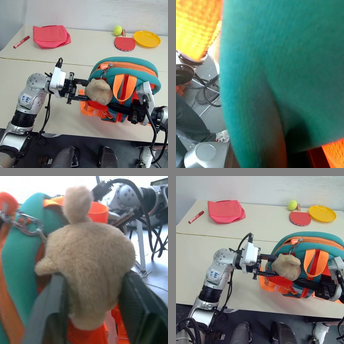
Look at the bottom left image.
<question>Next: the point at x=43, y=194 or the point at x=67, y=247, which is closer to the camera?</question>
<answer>I'd say the point at x=67, y=247.</answer>
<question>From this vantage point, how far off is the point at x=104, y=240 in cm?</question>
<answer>8.3 centimetres from the camera.</answer>
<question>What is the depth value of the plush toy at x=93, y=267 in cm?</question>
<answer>I'd estimate 7.7 centimetres.</answer>
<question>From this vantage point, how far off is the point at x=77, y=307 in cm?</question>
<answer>The camera is 8.3 centimetres from the point at x=77, y=307.</answer>
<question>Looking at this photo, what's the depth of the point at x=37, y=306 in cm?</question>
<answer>The point at x=37, y=306 sits about 6.4 centimetres away.</answer>
